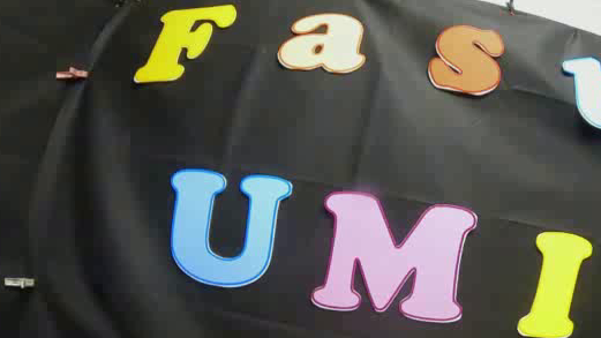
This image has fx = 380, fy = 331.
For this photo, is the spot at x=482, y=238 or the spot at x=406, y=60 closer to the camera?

spot at x=482, y=238

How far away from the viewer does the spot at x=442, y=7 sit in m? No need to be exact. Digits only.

1.04

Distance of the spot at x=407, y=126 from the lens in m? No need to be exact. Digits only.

0.93

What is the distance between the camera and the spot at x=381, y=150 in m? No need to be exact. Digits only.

0.92

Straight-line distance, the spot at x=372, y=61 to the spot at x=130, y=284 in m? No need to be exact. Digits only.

0.95

